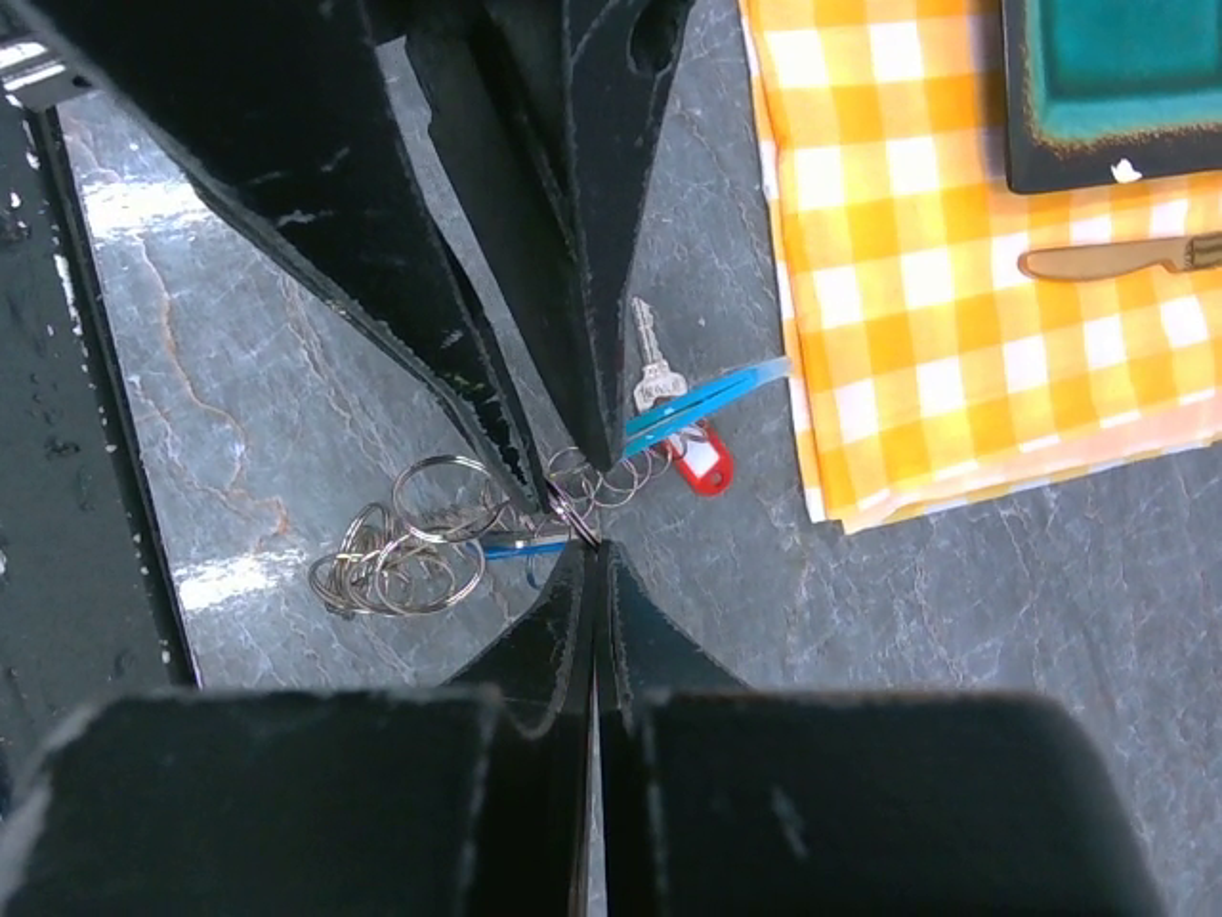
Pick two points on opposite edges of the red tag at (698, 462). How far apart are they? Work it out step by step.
Physical size ≈ 2.1 cm
Edges: (683, 473), (724, 446)
Size in pixels = √((724 − 683)² + (473 − 446)²) = 49 px
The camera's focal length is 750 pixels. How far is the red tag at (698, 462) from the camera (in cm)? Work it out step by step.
Distance from the camera = focal length × physical size / size in pixels = 750 × 2.1 / 49 = 32.1 cm
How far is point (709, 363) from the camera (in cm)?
31.8
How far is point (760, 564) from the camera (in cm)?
33.5
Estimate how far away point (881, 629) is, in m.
0.358
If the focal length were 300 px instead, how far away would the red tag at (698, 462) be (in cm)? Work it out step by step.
Distance from the camera = focal length × physical size / size in pixels = 300 × 2.1 / 49 = 12.9 cm
